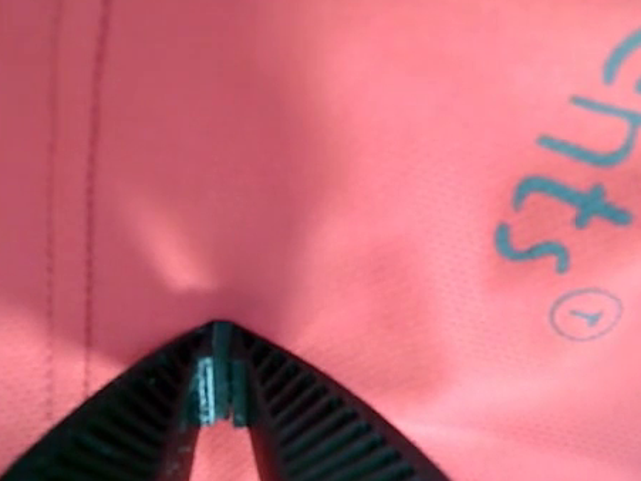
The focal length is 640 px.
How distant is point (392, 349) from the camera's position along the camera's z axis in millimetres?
129

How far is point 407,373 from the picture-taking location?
5.17 inches

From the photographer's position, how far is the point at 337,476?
0.278 ft

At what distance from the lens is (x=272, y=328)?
125 millimetres

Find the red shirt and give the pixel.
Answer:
(346, 125)

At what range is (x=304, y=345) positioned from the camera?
12.8 cm

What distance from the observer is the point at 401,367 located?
13.1 centimetres
